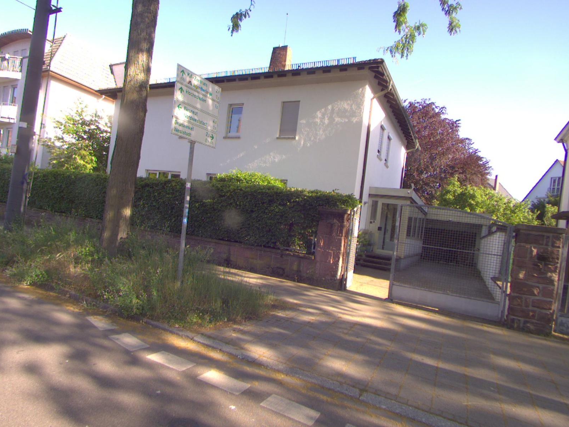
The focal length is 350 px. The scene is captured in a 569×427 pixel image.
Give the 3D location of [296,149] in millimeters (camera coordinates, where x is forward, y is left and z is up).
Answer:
(14121, -458, 2451)

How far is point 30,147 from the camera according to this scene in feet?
28.0

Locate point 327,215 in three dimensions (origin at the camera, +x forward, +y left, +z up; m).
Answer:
(8.00, -0.97, -0.04)

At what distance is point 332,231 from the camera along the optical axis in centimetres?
794

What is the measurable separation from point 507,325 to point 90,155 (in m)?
19.8

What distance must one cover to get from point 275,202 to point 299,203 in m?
0.65

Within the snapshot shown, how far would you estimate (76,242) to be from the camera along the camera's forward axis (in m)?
6.95

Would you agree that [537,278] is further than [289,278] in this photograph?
No

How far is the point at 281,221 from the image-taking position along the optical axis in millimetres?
8457

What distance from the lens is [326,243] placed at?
7.99 metres

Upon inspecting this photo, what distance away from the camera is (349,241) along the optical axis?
26.1 ft

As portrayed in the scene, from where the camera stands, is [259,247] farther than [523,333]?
Yes

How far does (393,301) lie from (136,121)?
619cm

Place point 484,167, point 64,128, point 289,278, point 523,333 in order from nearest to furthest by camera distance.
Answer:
1. point 523,333
2. point 289,278
3. point 64,128
4. point 484,167

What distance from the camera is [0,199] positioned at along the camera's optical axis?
14.7 m

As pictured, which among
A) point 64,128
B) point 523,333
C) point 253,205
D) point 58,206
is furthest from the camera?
point 64,128

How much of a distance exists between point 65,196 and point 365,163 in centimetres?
1126

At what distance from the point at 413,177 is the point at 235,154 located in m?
34.2

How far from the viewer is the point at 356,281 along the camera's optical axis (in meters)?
9.67

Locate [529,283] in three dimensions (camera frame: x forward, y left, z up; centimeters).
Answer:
(629, -431, -118)

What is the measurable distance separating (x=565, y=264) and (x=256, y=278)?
5890 mm

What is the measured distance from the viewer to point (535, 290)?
6.22 metres

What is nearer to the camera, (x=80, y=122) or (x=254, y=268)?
(x=254, y=268)
